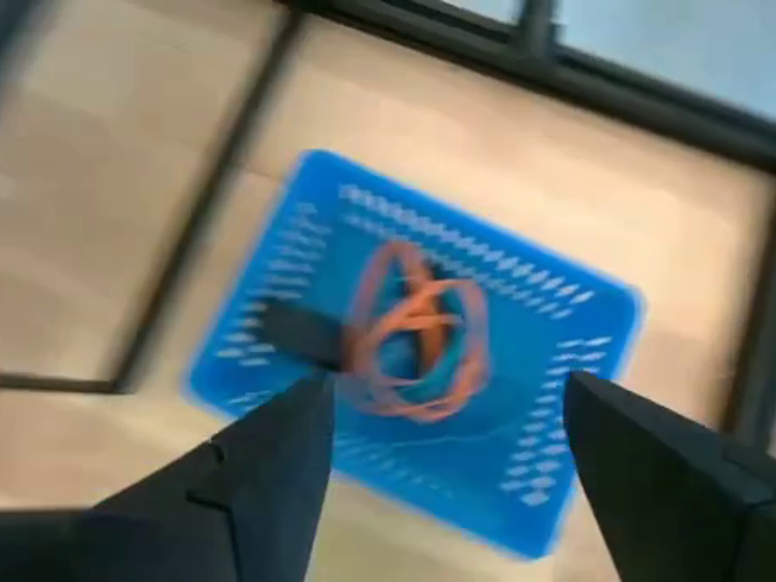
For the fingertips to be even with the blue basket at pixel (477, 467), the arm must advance 4.6in.
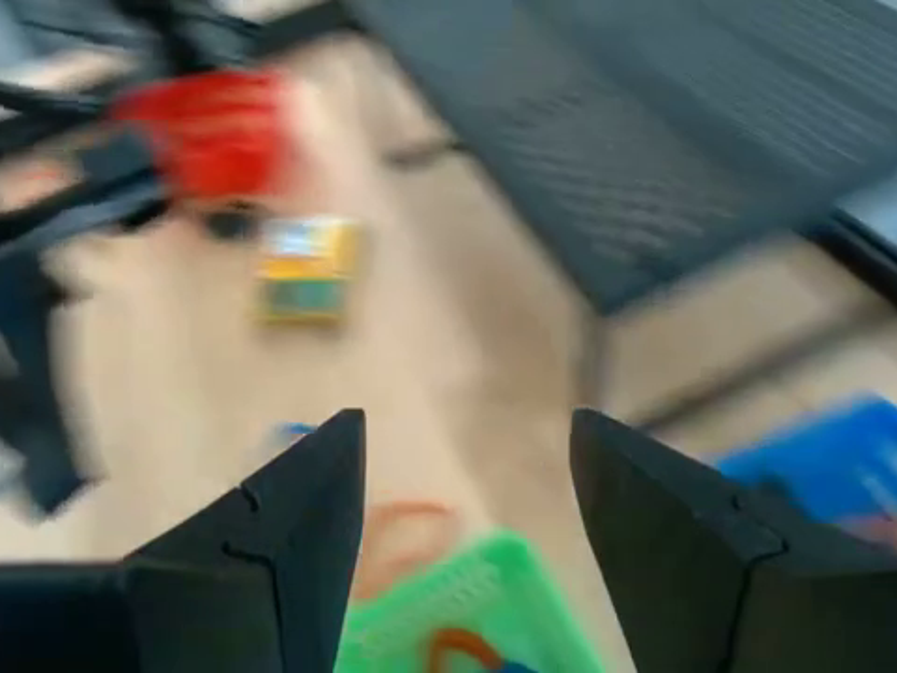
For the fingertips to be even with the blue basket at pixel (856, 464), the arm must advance 6.8in.
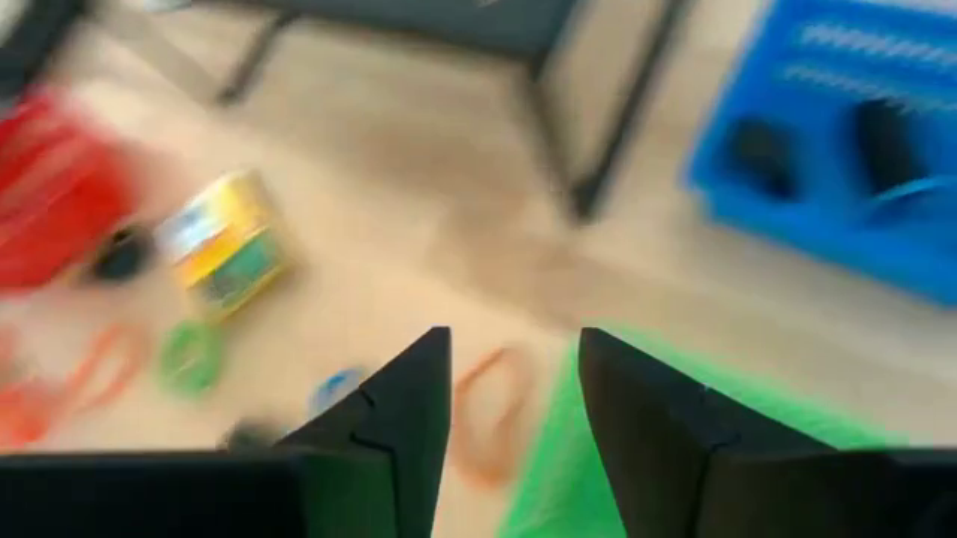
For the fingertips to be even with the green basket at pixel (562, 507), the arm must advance 3.5in.
